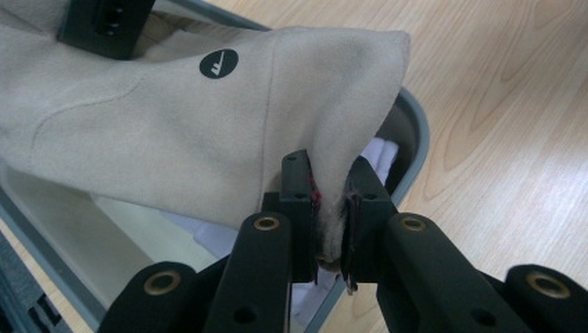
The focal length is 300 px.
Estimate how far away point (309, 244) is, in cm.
7.9
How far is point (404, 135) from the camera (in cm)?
17.2
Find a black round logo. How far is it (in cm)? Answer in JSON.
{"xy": [219, 63], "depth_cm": 12.2}
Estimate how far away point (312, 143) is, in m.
0.104
